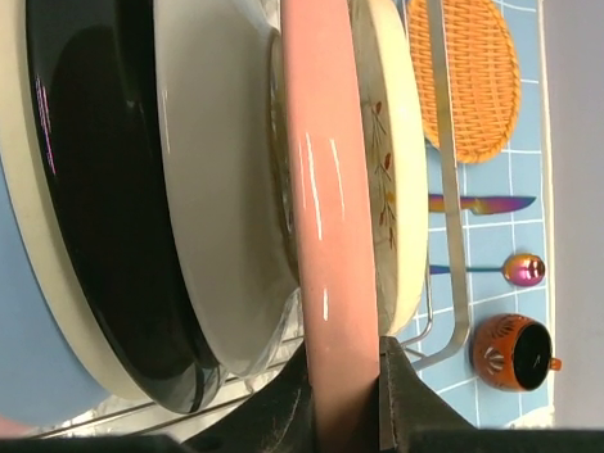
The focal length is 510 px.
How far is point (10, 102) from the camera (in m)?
0.131
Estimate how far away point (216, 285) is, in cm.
18.4
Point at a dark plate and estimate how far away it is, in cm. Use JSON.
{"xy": [91, 60], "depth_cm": 14.5}
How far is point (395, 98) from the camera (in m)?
0.206
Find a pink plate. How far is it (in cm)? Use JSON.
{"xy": [325, 140], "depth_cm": 9.4}
